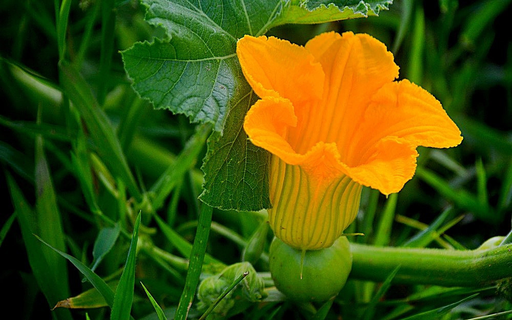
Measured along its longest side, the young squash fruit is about 0.040 m.
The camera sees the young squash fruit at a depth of 0.405 m.
